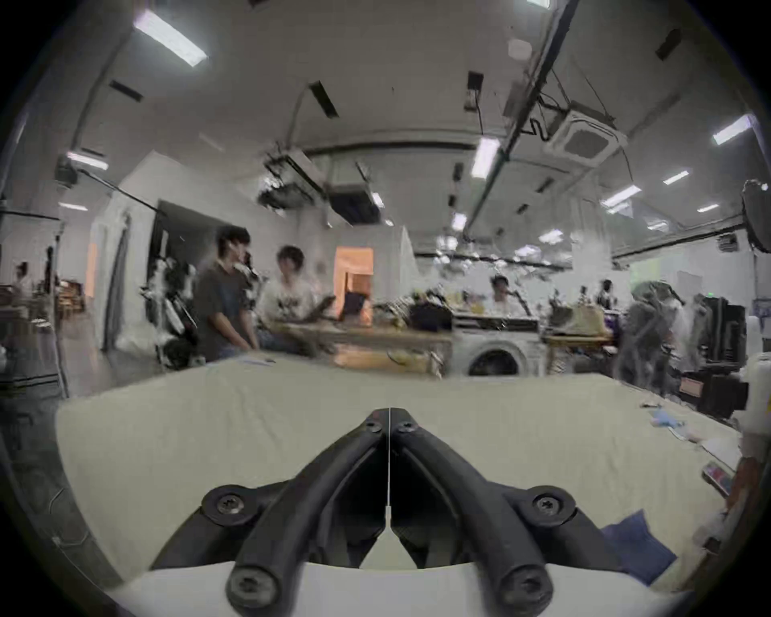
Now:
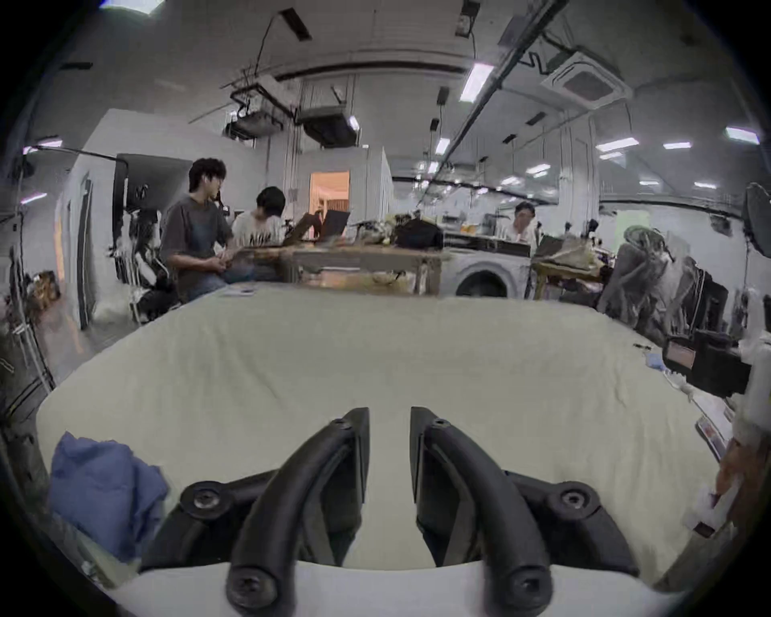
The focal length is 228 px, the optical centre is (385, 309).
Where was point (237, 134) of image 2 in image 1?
[269, 202]
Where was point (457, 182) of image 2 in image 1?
[476, 256]
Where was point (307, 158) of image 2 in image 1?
[334, 234]
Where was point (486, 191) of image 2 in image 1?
[503, 263]
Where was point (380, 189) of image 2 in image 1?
[401, 267]
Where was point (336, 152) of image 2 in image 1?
[360, 229]
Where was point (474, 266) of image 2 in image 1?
[485, 345]
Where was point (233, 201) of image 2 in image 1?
[262, 265]
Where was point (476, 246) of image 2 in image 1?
[485, 326]
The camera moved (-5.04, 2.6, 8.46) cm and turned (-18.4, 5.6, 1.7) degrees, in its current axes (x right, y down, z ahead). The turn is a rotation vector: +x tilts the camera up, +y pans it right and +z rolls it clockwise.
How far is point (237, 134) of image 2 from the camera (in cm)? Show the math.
In image 1: (269, 202)
Lens distortion: too large to triangulate
Estimated depth ≈ 363.4 cm
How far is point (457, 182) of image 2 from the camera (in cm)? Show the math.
In image 1: (476, 256)
Lens distortion: too large to triangulate
Estimated depth ≈ 681.5 cm
